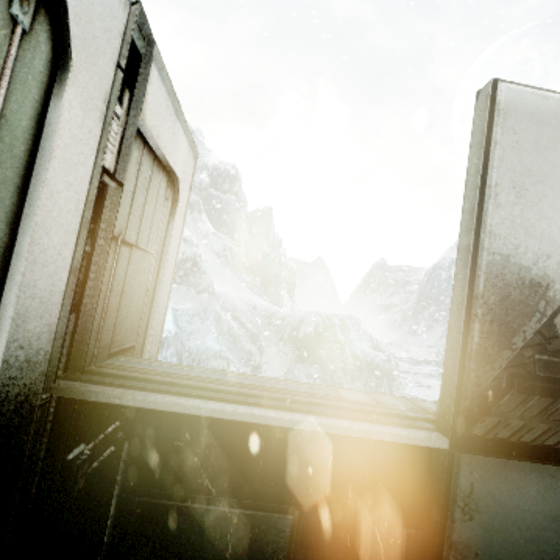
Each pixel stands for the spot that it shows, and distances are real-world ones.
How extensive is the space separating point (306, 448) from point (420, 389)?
40856mm

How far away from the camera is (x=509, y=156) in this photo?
5.73 feet

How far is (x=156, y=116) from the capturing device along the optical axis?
2224 mm

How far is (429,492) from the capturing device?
1809 mm

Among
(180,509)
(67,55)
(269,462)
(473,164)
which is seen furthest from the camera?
(180,509)

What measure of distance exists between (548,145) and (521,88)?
0.24 meters

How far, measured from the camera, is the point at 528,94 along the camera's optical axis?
69.4 inches

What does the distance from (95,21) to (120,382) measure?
1.18m

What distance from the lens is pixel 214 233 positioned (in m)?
42.5

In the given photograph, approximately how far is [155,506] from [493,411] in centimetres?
263

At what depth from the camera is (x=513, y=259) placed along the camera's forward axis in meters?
1.73

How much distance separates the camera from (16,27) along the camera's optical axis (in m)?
1.08

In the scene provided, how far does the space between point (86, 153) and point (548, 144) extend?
1.60 meters

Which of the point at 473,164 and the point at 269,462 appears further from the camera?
the point at 269,462

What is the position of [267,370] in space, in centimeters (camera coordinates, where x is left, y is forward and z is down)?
(55, 2768, 481)

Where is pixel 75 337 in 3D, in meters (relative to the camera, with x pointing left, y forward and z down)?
(0.74, 1.91, 0.20)

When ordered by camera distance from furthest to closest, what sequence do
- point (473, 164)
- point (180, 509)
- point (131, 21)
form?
point (180, 509), point (473, 164), point (131, 21)

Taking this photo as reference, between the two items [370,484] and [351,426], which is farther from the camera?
[370,484]

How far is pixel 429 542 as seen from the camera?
1.75m

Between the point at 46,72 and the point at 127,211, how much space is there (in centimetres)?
95

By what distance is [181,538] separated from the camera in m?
3.40

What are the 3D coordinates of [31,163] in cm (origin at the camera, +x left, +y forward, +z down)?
(61, 128, -30)

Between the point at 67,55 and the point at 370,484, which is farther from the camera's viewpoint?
the point at 370,484
